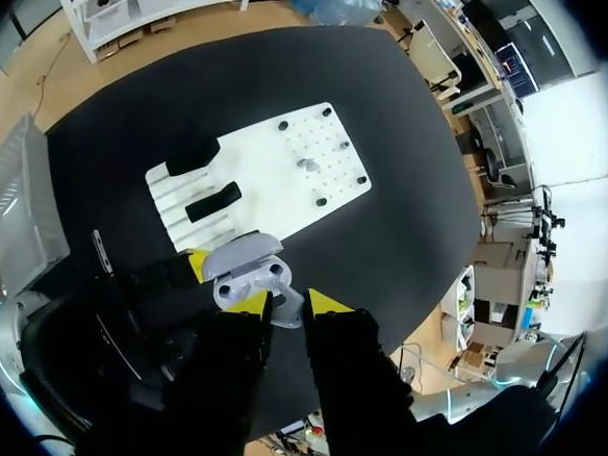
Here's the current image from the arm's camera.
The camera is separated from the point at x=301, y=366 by 0.30 metres.
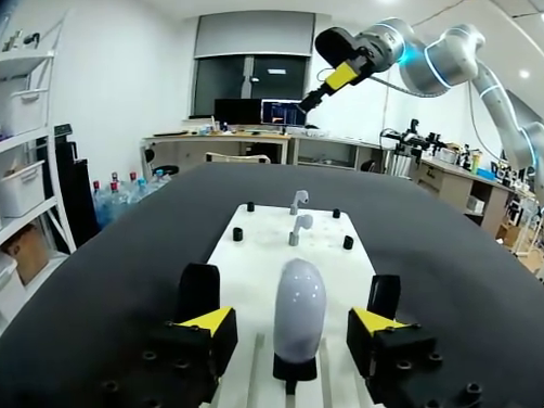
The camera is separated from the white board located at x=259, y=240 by 0.25 metres.
